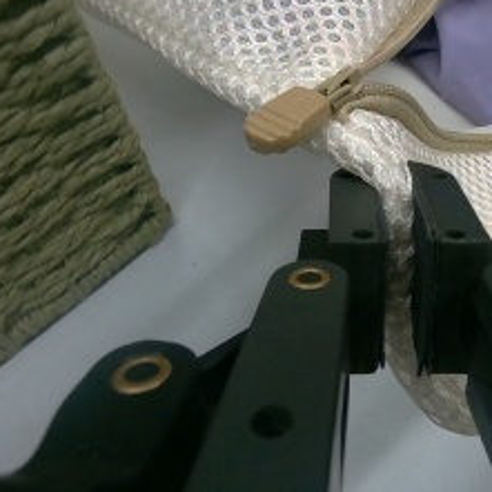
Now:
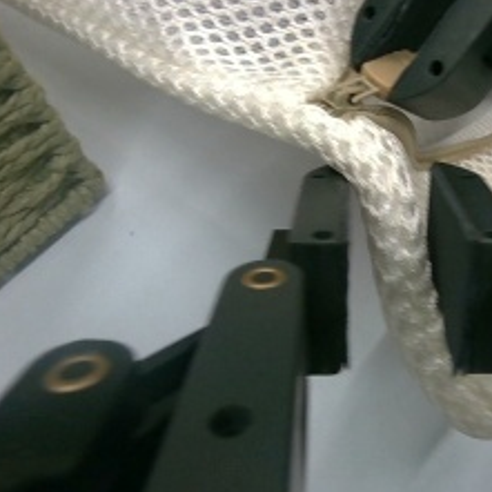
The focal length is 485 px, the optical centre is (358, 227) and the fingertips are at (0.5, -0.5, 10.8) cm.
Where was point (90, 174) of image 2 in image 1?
[161, 209]
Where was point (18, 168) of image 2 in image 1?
[108, 202]
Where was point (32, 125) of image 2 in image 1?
[126, 166]
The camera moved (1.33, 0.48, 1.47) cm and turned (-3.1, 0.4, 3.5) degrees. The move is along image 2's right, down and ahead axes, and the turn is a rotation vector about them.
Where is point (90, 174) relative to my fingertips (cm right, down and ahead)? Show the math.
Same point in image 1: (161, 209)
Lens distortion: small
With the camera's turn undone = (161, 209) rotated by (3.1, -0.4, -3.5) degrees = (155, 195)
Shift in x = 155 - 90 = 65 px
Pixels from centre = 155 - 358 = -203 px
Depth = (focal length * move right - pixels from centre * move ahead) / shift = (485 * 1.33 - (-203) * 1.47) / 65 = (645.05 - (-298.41)) / 65 = 943.46 / 65 = 14.5 cm
Right of the camera = (x - centre x) * depth / focal length = (90 - 358) * 14.5 / 485 = -8.0 cm
Down from the camera = (y - centre y) * depth / focal length = (174 - 227) * 14.5 / 485 = -1.6 cm
Offset = (right, down, depth) - fingertips = (-8.0, -1.6, 14.5) - (0.5, -0.5, 10.8) = (-8.5, -1.1, 3.7) cm
Would the fingertips close on that exact spot? no
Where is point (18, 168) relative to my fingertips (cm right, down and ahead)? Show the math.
Same point in image 1: (108, 202)
Lens distortion: small
With the camera's turn undone = (108, 202) rotated by (3.1, -0.4, -3.5) degrees = (101, 191)
Shift in x = 101 - 18 = 83 px
Pixels from centre = 101 - 358 = -257 px
Depth = (focal length * move right - pixels from centre * move ahead) / shift = (485 * 1.33 - (-257) * 1.47) / 83 = (645.05 - (-377.79)) / 83 = 1022.84 / 83 = 12.3 cm
Right of the camera = (x - centre x) * depth / focal length = (18 - 358) * 12.3 / 485 = -8.6 cm
Down from the camera = (y - centre y) * depth / focal length = (168 - 227) * 12.3 / 485 = -1.5 cm
Offset = (right, down, depth) - fingertips = (-8.6, -1.5, 12.3) - (0.5, -0.5, 10.8) = (-9.1, -1.0, 1.5) cm
Would the fingertips close on that exact spot? no
